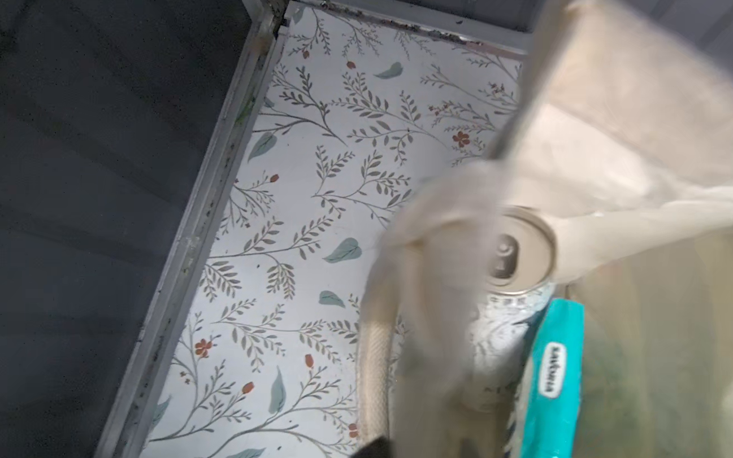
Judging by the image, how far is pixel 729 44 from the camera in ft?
1.04

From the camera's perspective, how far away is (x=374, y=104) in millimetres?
362

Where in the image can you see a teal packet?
(550, 404)

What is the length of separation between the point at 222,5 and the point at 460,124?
0.25m

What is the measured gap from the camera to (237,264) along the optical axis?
13.33 inches

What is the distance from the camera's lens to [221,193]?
1.193 feet

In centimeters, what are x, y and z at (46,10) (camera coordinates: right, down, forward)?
(-17.6, -11.4, 24.8)

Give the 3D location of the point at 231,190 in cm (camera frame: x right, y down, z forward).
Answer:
(-11.4, -3.1, 35.5)

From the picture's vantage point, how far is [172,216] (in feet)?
1.26

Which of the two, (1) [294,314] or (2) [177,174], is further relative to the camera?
(2) [177,174]

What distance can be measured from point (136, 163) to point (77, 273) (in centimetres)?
8.7

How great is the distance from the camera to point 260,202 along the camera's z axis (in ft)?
1.15

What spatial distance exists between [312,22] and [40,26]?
0.685ft

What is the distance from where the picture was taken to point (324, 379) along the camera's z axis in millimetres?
309

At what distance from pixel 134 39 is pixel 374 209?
20.7cm

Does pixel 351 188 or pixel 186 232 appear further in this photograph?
pixel 186 232

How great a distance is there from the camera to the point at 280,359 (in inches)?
12.45

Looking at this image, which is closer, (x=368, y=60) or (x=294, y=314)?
(x=294, y=314)

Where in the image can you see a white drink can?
(515,257)
